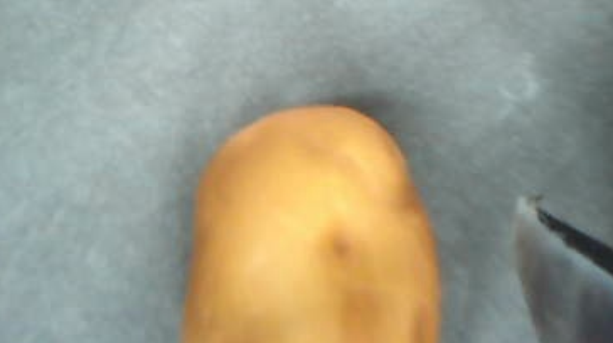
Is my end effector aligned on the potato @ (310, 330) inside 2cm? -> no
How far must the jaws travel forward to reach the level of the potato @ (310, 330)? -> About 1.6cm, forward only.
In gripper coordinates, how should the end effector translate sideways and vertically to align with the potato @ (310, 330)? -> You'd move 1.0cm to the right and 3.7cm down.
